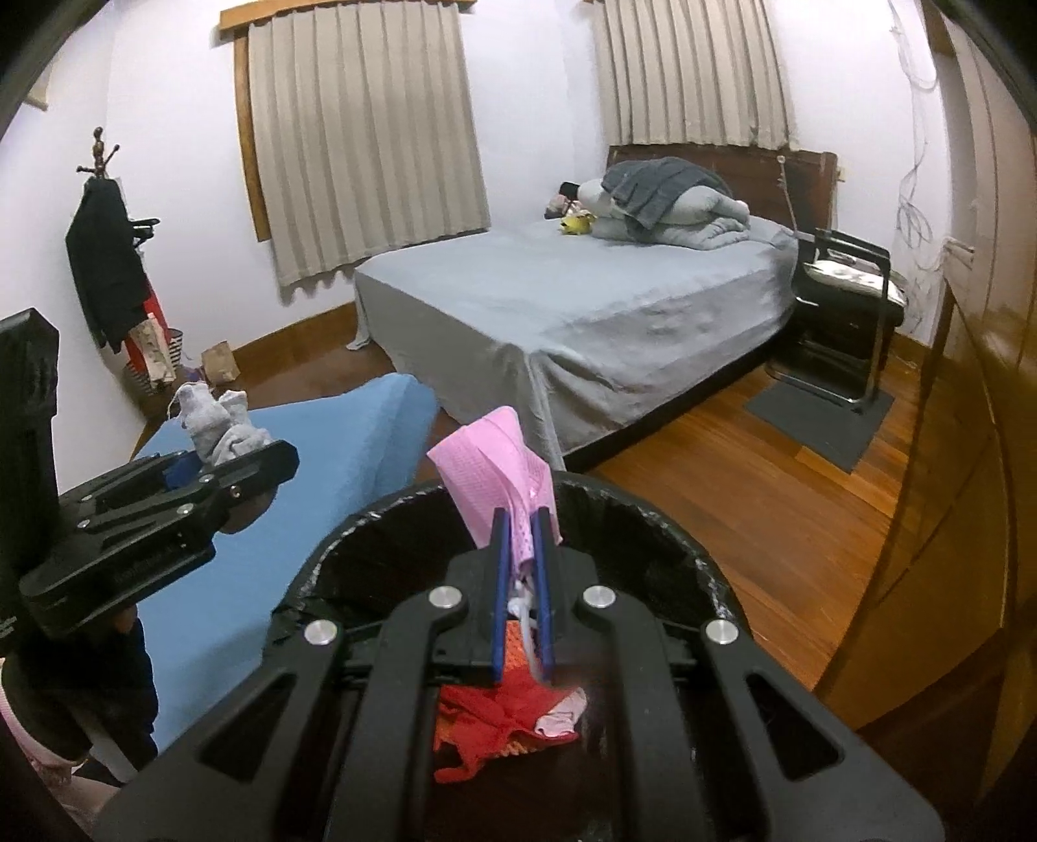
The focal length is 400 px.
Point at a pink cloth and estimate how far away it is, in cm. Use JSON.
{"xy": [493, 467], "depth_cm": 13.9}
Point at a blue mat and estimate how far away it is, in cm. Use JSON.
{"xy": [312, 492], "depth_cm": 39.4}
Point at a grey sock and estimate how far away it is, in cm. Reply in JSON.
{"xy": [207, 428], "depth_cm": 13.6}
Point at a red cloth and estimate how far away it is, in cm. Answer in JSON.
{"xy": [499, 719], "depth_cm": 27.8}
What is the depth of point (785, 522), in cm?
83.7
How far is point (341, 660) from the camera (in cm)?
6.1
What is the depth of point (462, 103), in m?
2.10
